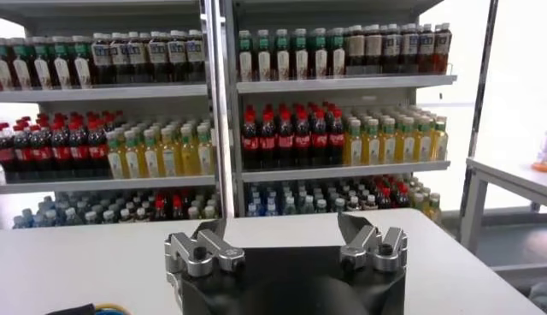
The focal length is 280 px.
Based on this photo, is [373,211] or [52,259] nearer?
[52,259]

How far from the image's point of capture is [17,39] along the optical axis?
3.516 ft

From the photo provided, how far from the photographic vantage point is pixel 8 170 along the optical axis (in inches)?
44.88

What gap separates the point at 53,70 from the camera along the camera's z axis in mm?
1087

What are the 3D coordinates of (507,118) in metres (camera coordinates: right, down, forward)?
(1.478, -0.271, 1.800)

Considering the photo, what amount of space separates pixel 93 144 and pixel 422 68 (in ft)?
4.492

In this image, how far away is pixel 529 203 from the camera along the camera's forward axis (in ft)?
6.717

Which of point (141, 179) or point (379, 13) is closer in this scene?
point (141, 179)

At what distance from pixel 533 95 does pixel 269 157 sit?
5.911ft

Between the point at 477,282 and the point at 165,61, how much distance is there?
1156 millimetres

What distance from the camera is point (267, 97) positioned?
1418 millimetres

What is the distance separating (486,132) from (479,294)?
5.916ft

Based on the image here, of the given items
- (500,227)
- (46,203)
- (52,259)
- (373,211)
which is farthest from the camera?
(500,227)

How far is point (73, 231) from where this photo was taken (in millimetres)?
604

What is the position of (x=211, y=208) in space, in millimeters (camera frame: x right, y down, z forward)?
(-281, 203, 1216)

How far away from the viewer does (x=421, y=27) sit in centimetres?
112.5

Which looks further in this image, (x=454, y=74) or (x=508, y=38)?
(x=508, y=38)

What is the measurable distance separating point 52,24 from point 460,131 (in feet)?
7.316

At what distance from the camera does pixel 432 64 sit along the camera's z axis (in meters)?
1.154

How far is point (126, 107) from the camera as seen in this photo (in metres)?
1.405

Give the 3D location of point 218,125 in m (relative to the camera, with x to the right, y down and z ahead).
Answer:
(-0.208, -0.126, 1.006)

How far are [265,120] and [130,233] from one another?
2.280ft

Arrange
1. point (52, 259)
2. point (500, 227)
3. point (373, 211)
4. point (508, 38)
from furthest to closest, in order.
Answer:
point (500, 227) → point (508, 38) → point (373, 211) → point (52, 259)
